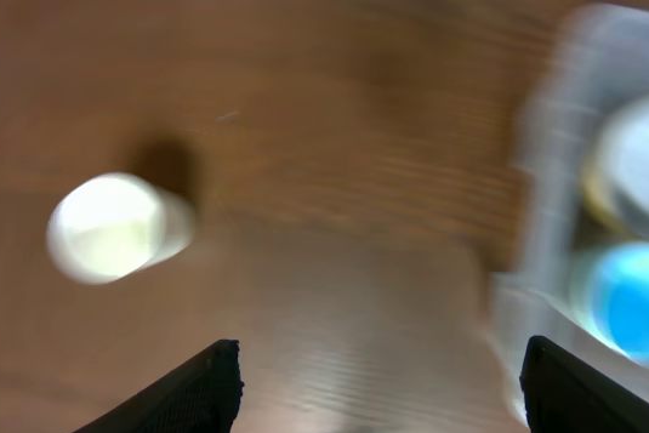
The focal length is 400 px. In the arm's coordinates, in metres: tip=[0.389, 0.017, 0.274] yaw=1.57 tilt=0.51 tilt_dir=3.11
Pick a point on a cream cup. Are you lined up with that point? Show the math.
Cream cup: pixel (109, 227)
Where the gripper would land: (366, 269)
Error right in the picture ≈ -0.204 m
Error up in the picture ≈ 0.036 m
Picture right, in the arm's axes = (cos(yaw), sin(yaw)) = (cos(1.57), sin(1.57)) = (0.001, 1.000)
Picture up, in the arm's axes = (-sin(yaw), cos(yaw)) = (-1.000, 0.001)
Move = error right × picture right + error up × picture up = -0.204 × (0.001, 1.000) + 0.036 × (-1.000, 0.001) = (-0.036, -0.204) m
Target = tip + move = (0.389, 0.017) + (-0.036, -0.204) = (0.353, -0.187) m
Distance to move = √((-0.036)² + (-0.204)²) = 0.207 m
Lined up (within 0.02 m)? 0.207 ≥ 0.02, so no
